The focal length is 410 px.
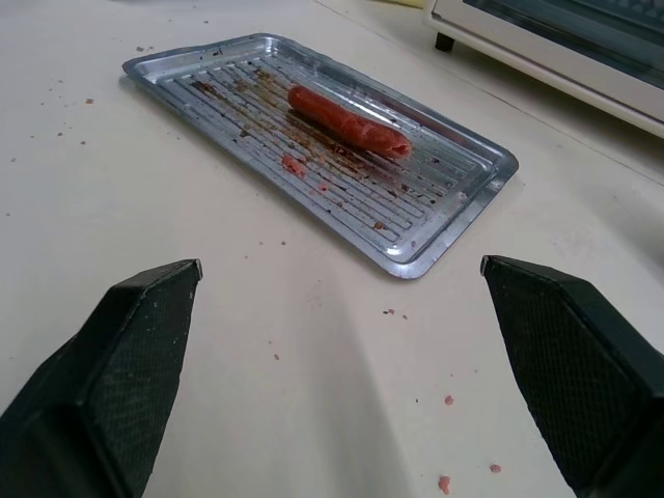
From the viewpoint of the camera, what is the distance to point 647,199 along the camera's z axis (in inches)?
12.02

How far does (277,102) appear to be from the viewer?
29.1 cm

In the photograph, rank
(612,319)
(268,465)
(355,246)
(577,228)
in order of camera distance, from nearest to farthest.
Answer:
(612,319)
(268,465)
(355,246)
(577,228)

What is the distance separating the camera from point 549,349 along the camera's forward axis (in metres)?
0.075

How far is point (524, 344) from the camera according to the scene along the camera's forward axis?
0.274ft

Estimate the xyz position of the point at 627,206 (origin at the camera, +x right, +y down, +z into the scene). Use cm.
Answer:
(21.8, -3.1, 29.3)

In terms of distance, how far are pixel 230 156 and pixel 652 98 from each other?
33.2 cm

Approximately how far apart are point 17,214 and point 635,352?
0.750 feet

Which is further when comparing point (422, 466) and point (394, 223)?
point (394, 223)

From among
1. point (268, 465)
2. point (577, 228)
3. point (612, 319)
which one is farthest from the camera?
point (577, 228)

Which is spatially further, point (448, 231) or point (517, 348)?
point (448, 231)

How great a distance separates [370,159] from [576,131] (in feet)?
0.758

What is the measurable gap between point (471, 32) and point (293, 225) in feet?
0.996

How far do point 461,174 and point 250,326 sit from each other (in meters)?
0.177

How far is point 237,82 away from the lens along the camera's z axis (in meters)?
0.300

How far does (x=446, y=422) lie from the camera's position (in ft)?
0.509

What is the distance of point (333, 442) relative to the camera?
0.478 ft

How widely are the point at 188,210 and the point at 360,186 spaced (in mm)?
98

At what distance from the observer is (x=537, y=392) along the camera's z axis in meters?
0.078

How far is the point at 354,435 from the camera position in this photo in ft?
0.487

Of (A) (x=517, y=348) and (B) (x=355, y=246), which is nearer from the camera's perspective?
(A) (x=517, y=348)

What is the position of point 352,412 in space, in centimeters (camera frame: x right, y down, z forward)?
(1.0, 6.2, 15.5)

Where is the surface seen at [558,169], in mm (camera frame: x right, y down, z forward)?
(182, -62, 318)
